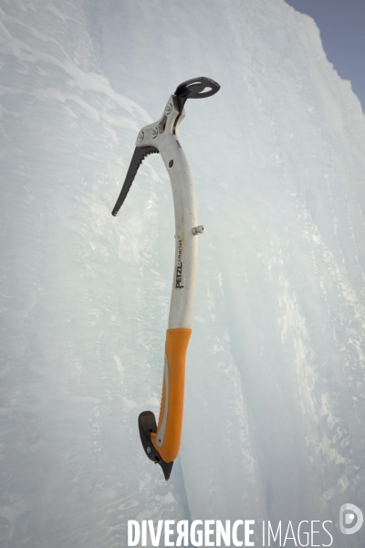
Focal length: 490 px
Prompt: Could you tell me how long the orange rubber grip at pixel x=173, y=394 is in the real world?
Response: I'd put the orange rubber grip at pixel x=173, y=394 at 0.165 m.

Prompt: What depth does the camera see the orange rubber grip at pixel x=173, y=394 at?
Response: Somewhere near 0.607 m.

